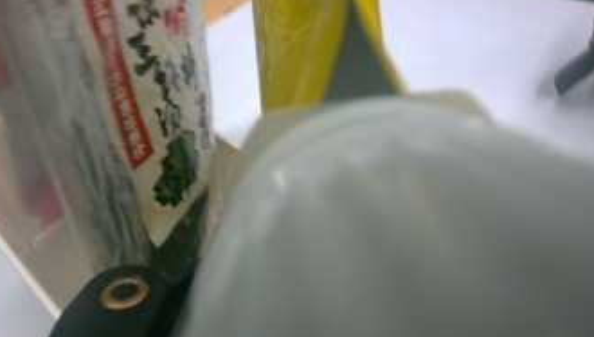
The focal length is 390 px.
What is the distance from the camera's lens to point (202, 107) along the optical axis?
0.631 ft

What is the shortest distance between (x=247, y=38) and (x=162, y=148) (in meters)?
0.354

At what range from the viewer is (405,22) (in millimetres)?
499

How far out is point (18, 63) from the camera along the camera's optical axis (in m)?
0.099

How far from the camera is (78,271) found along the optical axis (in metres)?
0.228

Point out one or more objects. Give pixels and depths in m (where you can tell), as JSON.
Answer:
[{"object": "seaweed bag", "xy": [135, 72], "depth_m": 0.137}, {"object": "bin", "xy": [0, 215]}, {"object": "pouch", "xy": [310, 27]}]

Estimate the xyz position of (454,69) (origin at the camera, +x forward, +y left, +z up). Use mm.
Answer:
(430, -168, 106)

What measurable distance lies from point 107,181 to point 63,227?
11.9 centimetres

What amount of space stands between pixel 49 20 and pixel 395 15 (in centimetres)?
47.9

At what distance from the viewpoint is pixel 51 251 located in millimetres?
219

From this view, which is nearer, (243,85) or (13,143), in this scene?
(13,143)

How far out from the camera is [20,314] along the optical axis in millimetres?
244

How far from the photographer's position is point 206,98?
0.653 ft

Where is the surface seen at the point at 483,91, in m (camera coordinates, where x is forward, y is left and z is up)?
(0.406, -0.187, 0.078)

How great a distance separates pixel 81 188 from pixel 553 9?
0.599 m

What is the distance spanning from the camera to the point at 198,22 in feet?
0.639

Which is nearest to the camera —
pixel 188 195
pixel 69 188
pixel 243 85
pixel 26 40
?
pixel 26 40

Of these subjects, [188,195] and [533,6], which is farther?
[533,6]
